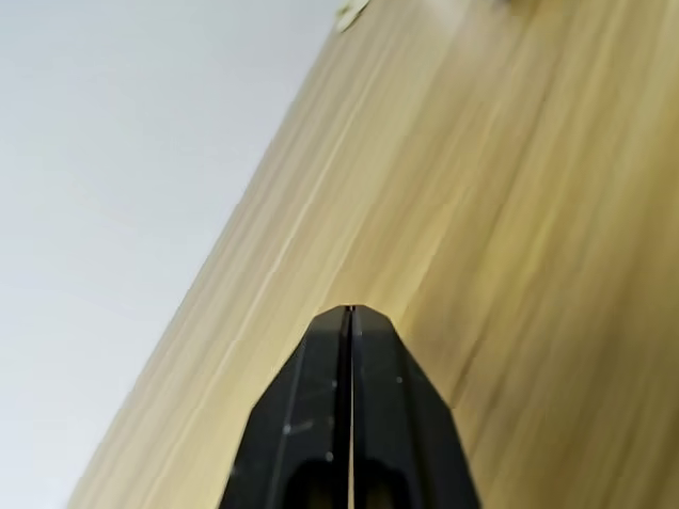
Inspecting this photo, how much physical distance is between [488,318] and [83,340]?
0.60 meters

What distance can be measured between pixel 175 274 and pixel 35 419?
29.7cm

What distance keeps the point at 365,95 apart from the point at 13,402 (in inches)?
25.49

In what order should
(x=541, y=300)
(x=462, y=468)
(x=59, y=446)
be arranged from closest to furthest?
(x=462, y=468) < (x=541, y=300) < (x=59, y=446)

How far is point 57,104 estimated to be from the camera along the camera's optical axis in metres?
0.47

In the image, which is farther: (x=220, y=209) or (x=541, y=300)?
(x=220, y=209)

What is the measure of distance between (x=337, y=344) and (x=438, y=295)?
0.07 meters

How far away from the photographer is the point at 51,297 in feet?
1.56

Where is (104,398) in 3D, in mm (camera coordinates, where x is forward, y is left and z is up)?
(515, 381, -234)

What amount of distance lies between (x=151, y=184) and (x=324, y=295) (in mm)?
460

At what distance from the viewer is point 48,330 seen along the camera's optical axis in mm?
477

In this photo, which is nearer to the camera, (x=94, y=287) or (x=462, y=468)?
(x=462, y=468)

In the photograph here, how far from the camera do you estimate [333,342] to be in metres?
0.07

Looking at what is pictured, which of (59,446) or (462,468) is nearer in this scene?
(462,468)

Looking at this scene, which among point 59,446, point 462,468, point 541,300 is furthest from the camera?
point 59,446

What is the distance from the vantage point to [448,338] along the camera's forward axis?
0.11 metres

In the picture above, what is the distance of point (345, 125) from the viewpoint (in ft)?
1.02

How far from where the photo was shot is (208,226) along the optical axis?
0.56m

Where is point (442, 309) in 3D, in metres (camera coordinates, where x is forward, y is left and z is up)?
(0.121, -0.039, -0.021)

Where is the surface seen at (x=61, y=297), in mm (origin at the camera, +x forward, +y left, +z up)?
(481, 410, -64)

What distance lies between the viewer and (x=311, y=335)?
0.07 metres

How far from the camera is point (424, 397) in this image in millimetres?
61

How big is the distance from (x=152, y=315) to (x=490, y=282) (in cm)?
56.3
